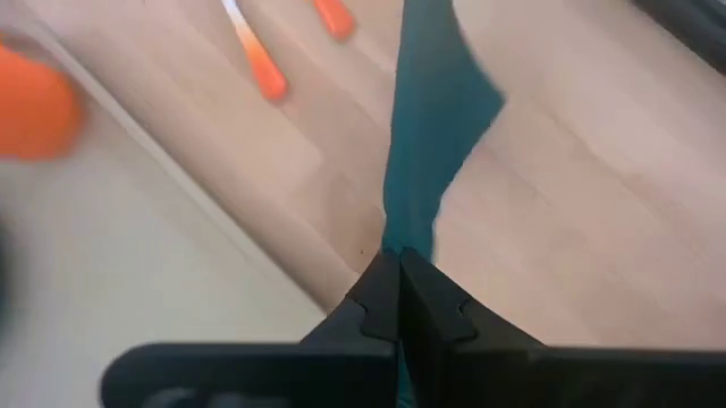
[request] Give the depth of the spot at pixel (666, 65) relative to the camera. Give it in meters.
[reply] 0.265
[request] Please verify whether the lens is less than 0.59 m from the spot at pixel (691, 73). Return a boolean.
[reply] True
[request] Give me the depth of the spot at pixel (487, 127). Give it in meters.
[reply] 0.279
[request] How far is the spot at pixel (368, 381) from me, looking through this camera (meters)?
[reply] 0.033
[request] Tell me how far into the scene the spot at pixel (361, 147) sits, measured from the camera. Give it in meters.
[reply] 0.292
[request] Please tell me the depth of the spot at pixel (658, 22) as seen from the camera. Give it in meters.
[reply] 0.264
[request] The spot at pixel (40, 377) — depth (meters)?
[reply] 0.316
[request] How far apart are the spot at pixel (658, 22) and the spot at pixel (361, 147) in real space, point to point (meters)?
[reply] 0.235
